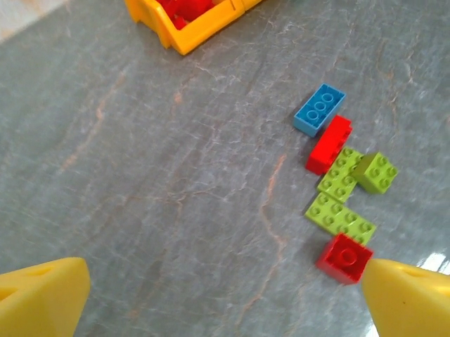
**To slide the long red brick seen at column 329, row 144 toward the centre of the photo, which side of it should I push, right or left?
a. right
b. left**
a

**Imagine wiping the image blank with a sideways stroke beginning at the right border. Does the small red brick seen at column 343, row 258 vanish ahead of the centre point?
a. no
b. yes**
b

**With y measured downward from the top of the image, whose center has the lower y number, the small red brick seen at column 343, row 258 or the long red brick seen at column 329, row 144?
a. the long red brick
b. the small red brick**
a

